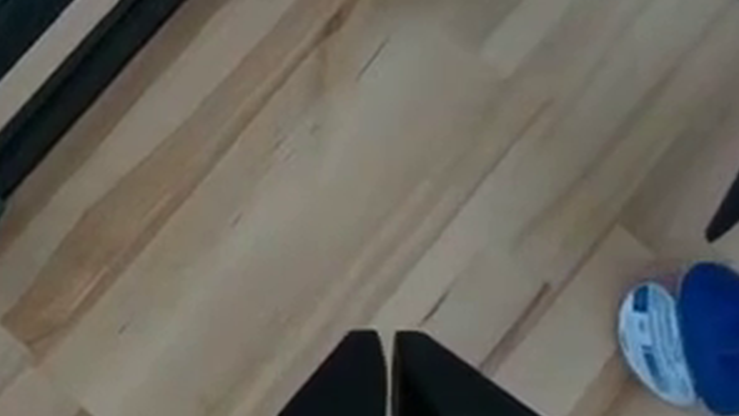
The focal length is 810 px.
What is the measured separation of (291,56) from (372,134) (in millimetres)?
59

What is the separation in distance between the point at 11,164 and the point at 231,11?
0.446ft

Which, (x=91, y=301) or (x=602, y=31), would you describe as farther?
(x=602, y=31)

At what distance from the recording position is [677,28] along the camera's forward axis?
1.528ft

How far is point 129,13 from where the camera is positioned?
40.2cm

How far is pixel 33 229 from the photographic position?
1.306 ft

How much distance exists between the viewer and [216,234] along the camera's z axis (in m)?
0.413

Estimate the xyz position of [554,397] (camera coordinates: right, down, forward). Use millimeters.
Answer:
(99, 101, 437)

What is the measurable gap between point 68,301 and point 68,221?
40 mm

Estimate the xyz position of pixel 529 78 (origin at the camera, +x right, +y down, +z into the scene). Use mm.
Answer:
(86, -70, 449)

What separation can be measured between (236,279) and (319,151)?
79 mm

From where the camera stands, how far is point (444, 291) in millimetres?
431

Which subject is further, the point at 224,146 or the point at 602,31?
the point at 602,31

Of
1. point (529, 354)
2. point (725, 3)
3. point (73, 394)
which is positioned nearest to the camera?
point (73, 394)

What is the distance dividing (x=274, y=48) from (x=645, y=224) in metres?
0.223

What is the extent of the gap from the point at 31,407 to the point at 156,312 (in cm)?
7.7

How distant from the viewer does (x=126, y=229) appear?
1.331 ft

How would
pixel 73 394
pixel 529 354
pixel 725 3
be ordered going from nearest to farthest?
pixel 73 394 < pixel 529 354 < pixel 725 3

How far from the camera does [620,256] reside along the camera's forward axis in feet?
1.473

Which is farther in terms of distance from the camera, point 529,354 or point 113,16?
point 529,354

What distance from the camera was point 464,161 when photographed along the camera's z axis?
43.9 centimetres

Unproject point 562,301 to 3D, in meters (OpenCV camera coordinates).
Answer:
(0.103, 0.051, 0.441)

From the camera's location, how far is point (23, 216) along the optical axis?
398 mm
